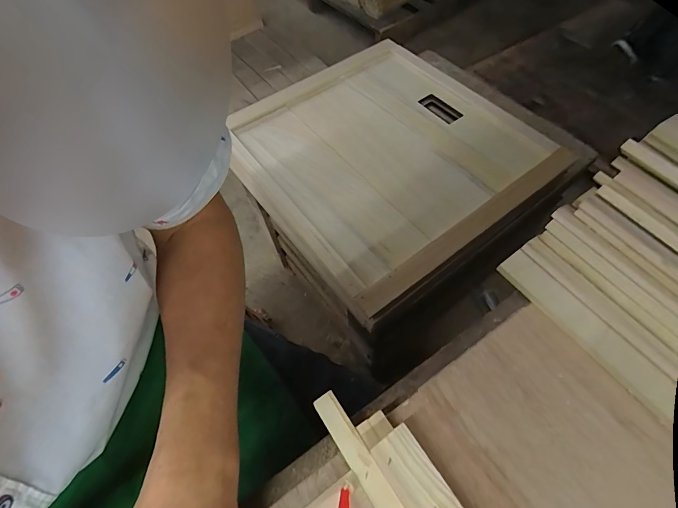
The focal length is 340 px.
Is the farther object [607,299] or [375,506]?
[607,299]

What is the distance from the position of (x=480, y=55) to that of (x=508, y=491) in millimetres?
1652

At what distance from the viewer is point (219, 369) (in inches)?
9.03

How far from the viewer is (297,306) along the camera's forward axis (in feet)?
3.463

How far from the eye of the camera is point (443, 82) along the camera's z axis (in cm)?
67.4

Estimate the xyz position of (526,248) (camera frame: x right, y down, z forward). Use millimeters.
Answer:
(156, -4, 281)

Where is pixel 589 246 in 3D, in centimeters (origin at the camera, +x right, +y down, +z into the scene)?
(19.9, -0.6, 26.8)

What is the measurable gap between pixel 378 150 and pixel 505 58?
1.086 metres

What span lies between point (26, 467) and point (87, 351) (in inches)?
2.76

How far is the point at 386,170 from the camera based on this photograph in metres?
0.596

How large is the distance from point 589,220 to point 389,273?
254 millimetres

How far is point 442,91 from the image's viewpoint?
675mm

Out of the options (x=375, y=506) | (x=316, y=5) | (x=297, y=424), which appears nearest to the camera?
(x=375, y=506)

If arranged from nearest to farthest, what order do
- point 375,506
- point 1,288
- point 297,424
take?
point 1,288 < point 375,506 < point 297,424

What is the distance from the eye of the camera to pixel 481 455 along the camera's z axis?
22.5 centimetres

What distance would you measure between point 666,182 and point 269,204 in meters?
0.503

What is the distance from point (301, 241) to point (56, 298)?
1.196 ft

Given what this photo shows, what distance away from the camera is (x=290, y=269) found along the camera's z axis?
1058 millimetres

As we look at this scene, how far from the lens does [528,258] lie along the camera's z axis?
0.916ft

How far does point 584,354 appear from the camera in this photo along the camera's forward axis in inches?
9.85

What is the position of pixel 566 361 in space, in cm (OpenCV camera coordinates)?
(16.8, 8.0, 25.0)

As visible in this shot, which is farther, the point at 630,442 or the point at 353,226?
the point at 353,226
